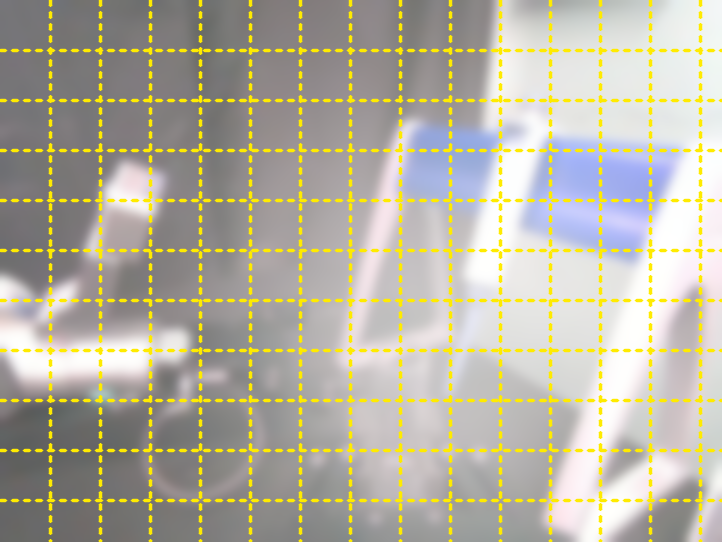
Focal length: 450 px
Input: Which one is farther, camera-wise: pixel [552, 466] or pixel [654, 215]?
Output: Pixel [552, 466]
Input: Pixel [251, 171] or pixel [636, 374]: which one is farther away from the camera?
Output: Pixel [251, 171]
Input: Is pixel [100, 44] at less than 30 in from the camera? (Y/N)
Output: Y
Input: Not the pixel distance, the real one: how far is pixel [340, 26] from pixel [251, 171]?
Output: About 10.8 in
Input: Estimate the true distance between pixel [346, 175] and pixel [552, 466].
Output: About 22.7 in
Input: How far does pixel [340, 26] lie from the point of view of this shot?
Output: About 28.0 in
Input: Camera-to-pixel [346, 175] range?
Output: About 31.9 in
